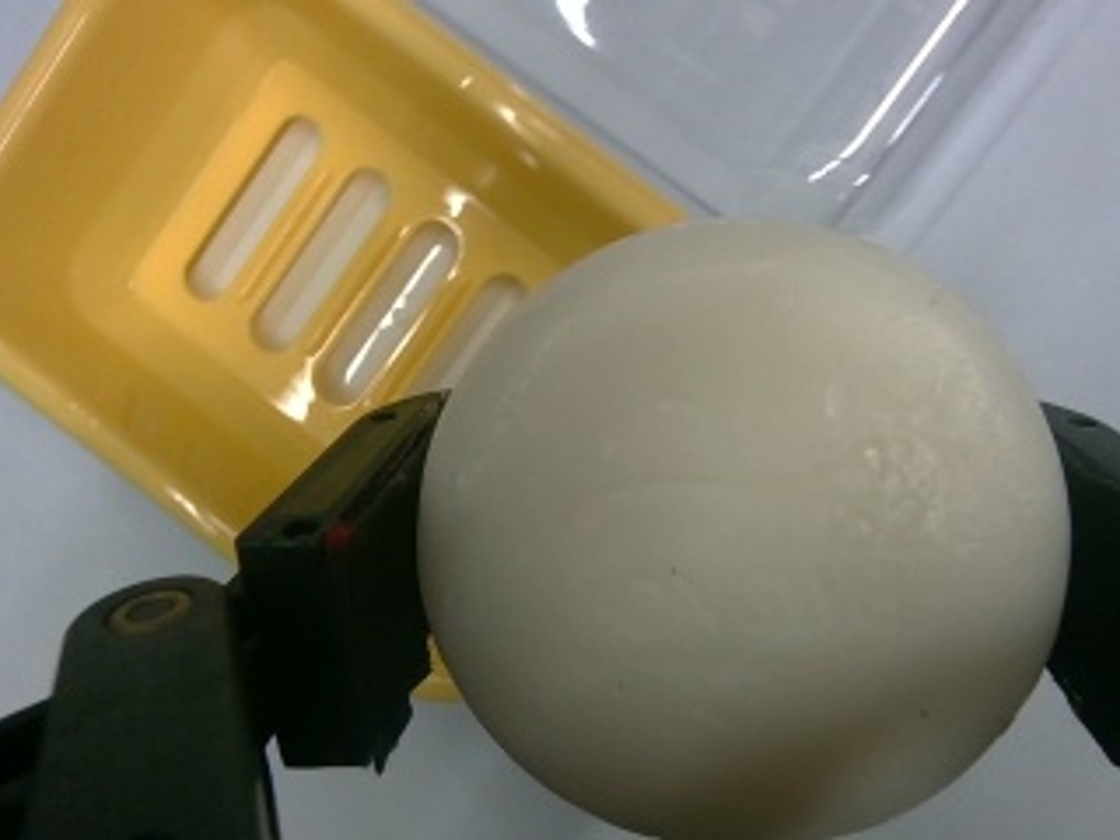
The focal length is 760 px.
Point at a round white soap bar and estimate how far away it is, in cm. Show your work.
Position in the image: (747, 509)
Edges: (421, 530), (1065, 530)
Size in pixels = 1065 - 421 = 644 px
Physical size ≈ 6.2 cm
Depth = focal length * physical size / size in pixels = 760 * 6.2 / 644 = 7.3 cm
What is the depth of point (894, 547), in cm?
6.6
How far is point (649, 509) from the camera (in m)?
0.068
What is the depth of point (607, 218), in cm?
12.6
